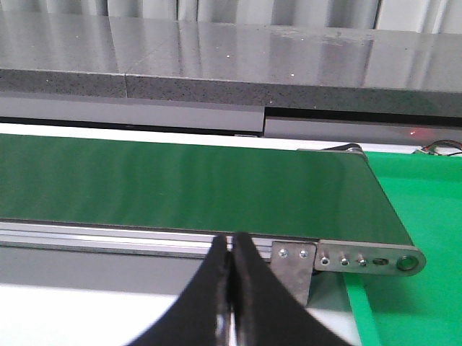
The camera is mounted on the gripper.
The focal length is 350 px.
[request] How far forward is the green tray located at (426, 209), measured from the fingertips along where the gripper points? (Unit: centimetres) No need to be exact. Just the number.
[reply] 29
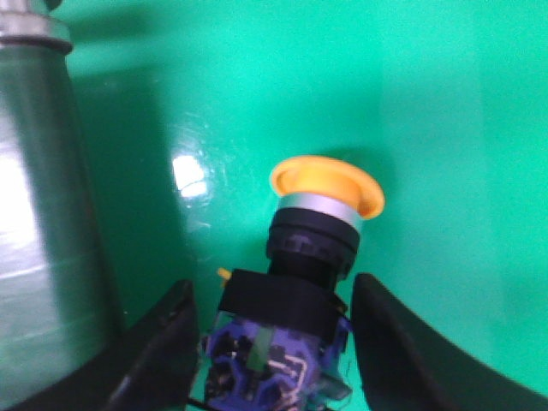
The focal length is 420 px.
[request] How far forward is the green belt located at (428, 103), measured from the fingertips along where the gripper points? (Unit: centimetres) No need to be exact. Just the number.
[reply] 8
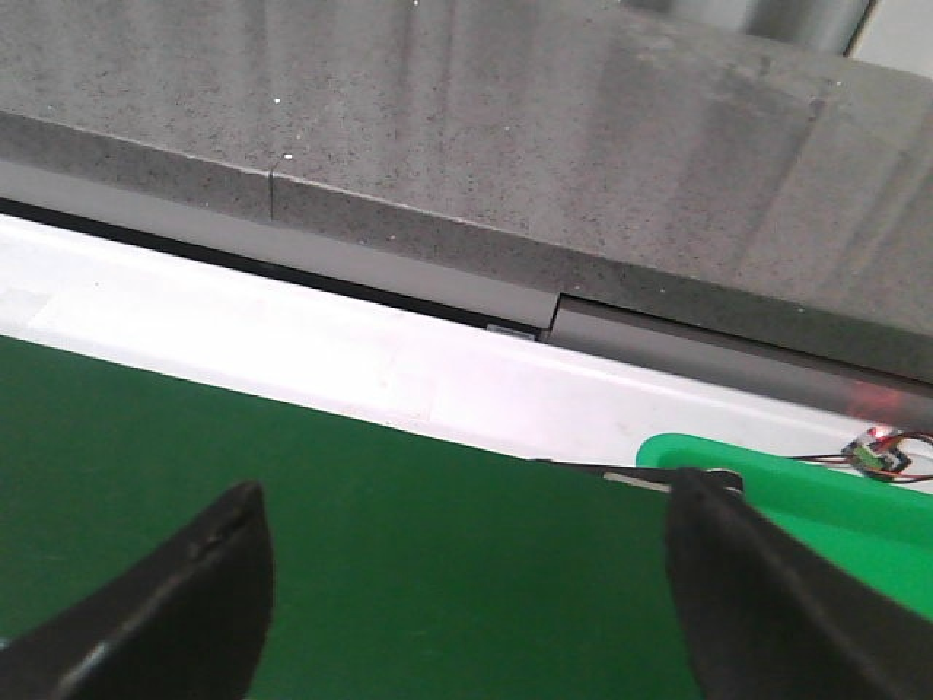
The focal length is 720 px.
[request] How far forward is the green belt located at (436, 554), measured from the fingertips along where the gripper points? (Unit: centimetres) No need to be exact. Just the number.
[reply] 18
